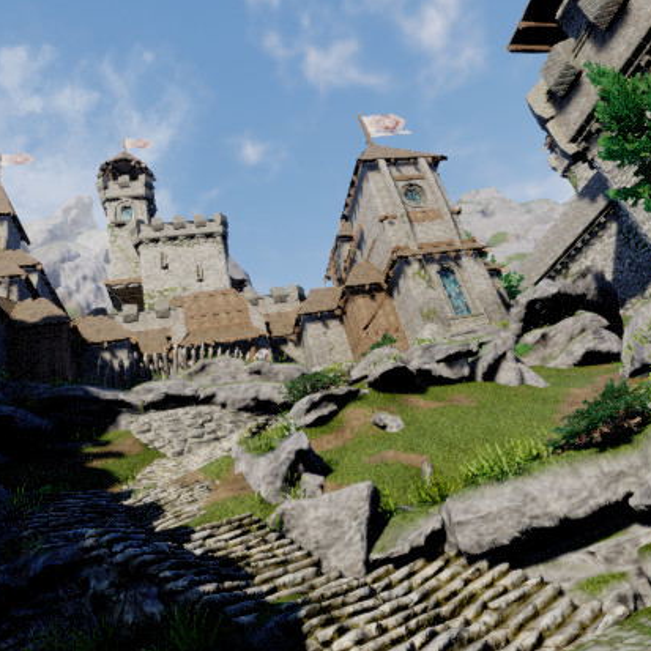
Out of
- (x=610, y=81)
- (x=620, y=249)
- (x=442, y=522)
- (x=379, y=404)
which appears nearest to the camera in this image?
(x=442, y=522)

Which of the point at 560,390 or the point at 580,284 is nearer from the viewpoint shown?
the point at 560,390

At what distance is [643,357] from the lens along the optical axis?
59.6ft

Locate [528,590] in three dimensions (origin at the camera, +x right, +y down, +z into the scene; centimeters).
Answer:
(351, 453, 864)

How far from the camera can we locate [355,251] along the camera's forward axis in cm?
4146

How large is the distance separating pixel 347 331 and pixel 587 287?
52.8ft

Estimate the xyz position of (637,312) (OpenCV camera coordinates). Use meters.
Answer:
(12.95, -0.54, 20.35)

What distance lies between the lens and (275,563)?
1031 cm

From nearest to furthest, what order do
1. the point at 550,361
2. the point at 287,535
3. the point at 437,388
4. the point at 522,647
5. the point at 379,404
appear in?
the point at 522,647, the point at 287,535, the point at 379,404, the point at 437,388, the point at 550,361

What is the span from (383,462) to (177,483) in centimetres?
622

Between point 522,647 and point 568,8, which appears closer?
point 522,647

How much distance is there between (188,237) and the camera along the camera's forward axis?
6306 centimetres

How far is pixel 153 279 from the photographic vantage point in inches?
2356

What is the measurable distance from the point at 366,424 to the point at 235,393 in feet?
28.9

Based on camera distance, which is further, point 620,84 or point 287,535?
point 620,84

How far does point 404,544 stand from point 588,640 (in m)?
3.49

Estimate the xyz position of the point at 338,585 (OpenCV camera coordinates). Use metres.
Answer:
(0.26, 4.84, 9.55)

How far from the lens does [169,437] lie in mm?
22856

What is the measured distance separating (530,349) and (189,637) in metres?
21.8

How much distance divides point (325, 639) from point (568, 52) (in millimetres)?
23185

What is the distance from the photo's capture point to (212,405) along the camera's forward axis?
80.5 feet

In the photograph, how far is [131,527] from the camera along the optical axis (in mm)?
12763

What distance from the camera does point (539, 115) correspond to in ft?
73.5
